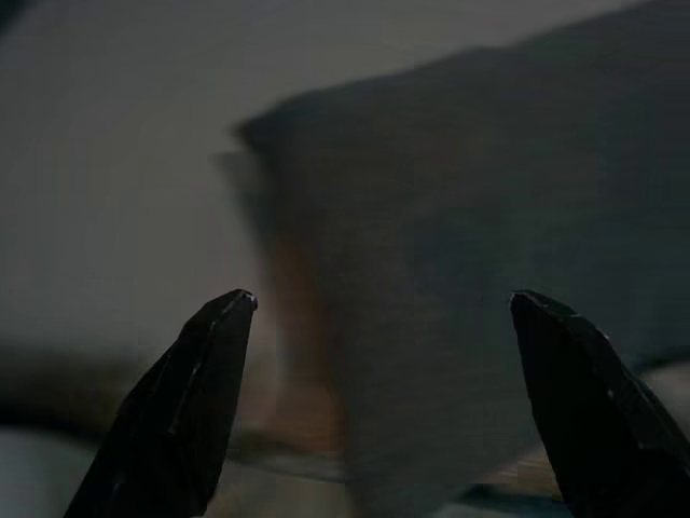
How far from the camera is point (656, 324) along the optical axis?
20.1cm

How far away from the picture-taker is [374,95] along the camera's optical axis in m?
0.27

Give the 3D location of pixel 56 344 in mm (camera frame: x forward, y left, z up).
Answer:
(296, 198, -60)

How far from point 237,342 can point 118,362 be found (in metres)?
0.23

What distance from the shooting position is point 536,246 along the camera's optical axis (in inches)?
8.28

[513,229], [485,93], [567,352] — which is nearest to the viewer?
[567,352]

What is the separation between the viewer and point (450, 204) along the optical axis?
22.3cm

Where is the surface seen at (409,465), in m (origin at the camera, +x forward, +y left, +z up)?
(0.187, -0.026, -0.090)

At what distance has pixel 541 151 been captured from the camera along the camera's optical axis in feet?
0.75

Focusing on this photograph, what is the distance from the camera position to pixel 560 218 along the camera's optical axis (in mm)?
214

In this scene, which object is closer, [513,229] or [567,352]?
[567,352]

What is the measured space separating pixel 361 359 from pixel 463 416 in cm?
5.2

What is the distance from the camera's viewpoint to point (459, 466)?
0.18 m

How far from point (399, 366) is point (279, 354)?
0.11 meters

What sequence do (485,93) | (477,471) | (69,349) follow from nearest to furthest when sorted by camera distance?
(477,471), (485,93), (69,349)

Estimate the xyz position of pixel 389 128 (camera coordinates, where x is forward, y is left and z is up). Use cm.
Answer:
(25.1, -2.3, 7.3)

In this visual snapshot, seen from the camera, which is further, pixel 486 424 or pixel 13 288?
pixel 13 288

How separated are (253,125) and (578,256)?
231mm

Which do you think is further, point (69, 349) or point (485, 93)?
point (69, 349)

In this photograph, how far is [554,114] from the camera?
23.9cm

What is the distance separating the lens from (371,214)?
0.759ft

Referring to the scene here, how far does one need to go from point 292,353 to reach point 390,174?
133mm

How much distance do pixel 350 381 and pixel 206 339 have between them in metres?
0.14
